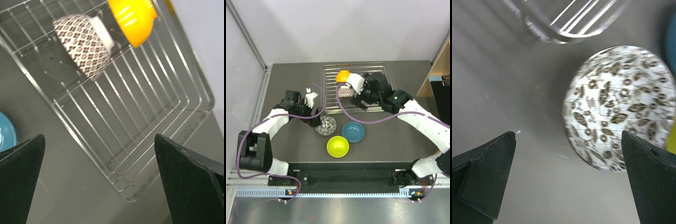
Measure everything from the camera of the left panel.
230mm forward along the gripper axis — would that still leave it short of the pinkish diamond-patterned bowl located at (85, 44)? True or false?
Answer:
false
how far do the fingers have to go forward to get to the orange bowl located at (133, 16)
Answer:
243mm
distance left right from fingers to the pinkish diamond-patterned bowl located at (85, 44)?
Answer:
left 21mm
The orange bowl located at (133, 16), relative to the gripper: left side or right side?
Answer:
right
